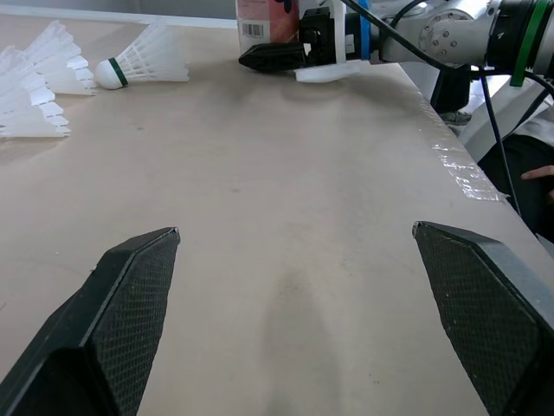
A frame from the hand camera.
nearer the camera, the surface at (207, 325) or the surface at (465, 223): the surface at (207, 325)
lens-to-surface at (116, 61) distance: 315 millimeters
shallower of the surface at (257, 256) and the surface at (230, 167): the surface at (257, 256)
the surface at (312, 71) camera depth: 355 millimeters
Distance (the surface at (312, 71), the surface at (207, 325)): 296 millimeters
estimated depth of the surface at (345, 286): 151 millimeters
